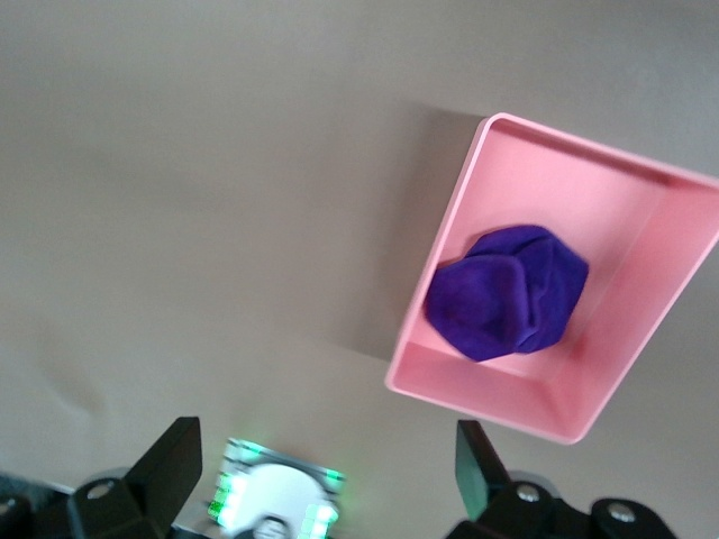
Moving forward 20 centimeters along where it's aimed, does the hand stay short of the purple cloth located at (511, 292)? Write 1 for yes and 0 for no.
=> 1
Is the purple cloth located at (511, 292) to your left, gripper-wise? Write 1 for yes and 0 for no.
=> 0
